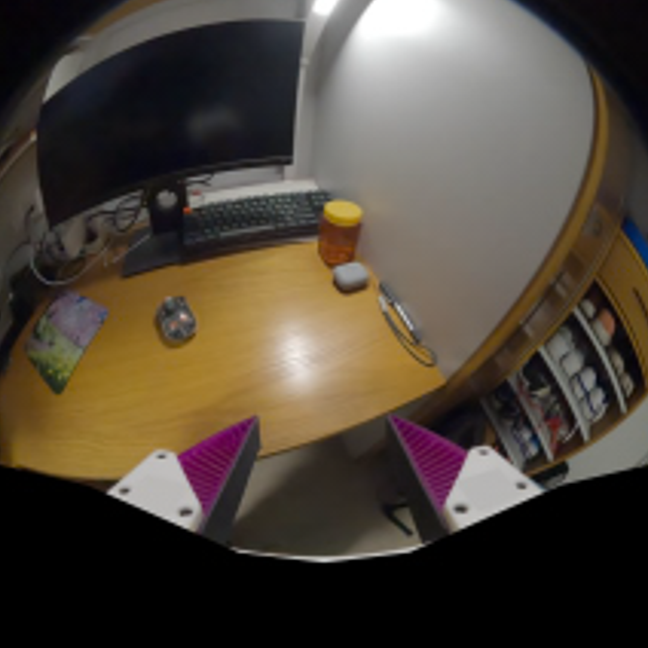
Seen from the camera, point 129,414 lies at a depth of 0.302 meters.
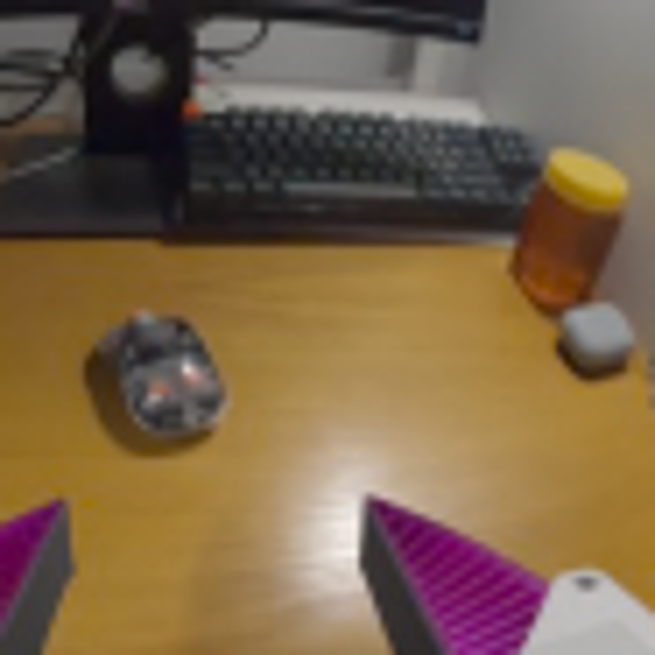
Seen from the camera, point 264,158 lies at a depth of 0.499 meters.
